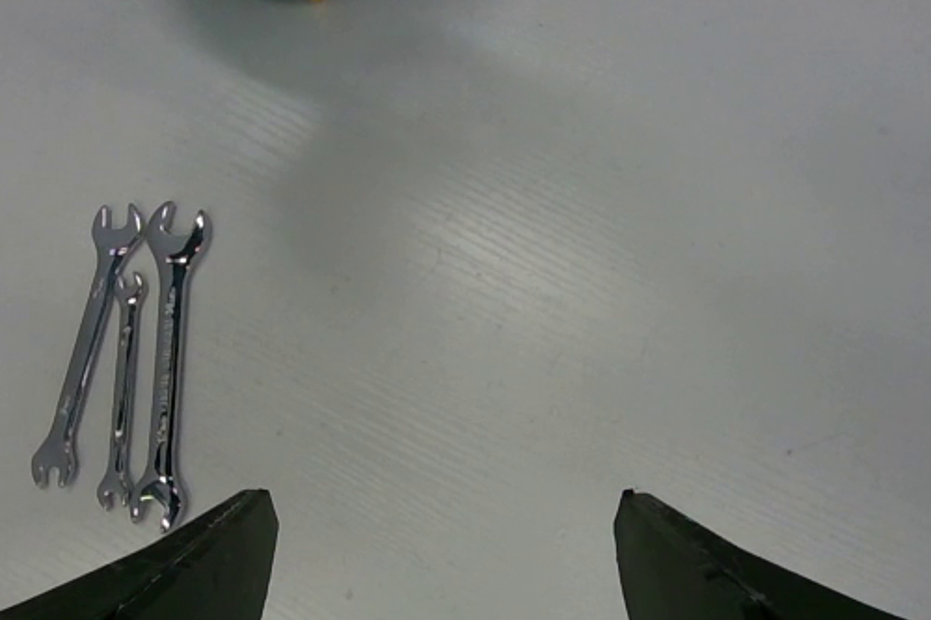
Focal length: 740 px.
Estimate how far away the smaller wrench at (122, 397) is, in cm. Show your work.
Physical size ≈ 10.8 cm
Endpoints: (112, 508), (134, 272)
Apparent size = √((134 - 112)² + (508 - 272)²) = 237 px
Depth = focal length · physical size / apparent size = 740 · 10.8 / 237 = 33.7 cm
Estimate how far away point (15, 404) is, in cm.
34.0
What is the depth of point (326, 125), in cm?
33.5
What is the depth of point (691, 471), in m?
0.301
